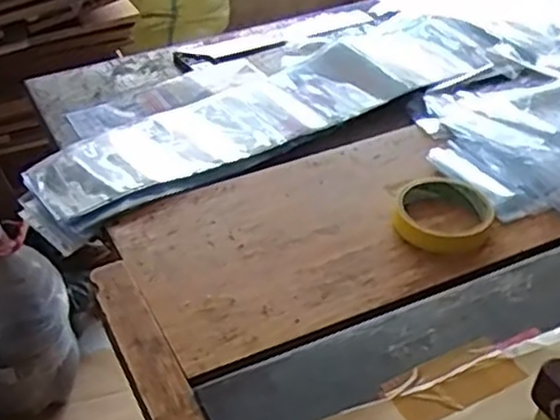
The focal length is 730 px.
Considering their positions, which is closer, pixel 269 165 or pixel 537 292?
pixel 537 292

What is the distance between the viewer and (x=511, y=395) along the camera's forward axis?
1.726 feet

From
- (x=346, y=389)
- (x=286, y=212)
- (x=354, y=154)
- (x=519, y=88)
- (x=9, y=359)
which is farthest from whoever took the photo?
(x=9, y=359)

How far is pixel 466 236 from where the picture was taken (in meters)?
0.66

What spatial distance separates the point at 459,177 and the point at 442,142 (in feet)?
0.24

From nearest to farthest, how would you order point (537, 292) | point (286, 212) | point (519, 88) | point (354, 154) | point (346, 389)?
1. point (346, 389)
2. point (537, 292)
3. point (286, 212)
4. point (354, 154)
5. point (519, 88)

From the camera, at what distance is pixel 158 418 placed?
1.668 ft

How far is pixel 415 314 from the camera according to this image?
0.59 m

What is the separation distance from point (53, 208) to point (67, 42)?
1.06 m

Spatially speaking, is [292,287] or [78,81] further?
[78,81]

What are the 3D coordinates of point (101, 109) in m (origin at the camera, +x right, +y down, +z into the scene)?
(-0.217, -0.122, 0.882)

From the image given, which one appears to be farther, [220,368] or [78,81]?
[78,81]

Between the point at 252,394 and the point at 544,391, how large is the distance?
0.641 feet

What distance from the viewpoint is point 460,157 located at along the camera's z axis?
75.5 centimetres

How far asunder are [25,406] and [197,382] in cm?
103.6

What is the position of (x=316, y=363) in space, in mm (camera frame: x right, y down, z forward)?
(27, 115, 550)

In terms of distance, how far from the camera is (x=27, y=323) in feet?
4.43

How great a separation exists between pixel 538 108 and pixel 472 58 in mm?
142

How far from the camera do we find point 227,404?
1.703 ft

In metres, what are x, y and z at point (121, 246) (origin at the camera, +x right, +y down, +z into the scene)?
(-0.144, 0.034, 0.658)

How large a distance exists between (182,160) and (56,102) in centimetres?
22.3

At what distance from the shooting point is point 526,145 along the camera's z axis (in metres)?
0.77

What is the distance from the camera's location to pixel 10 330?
1332mm
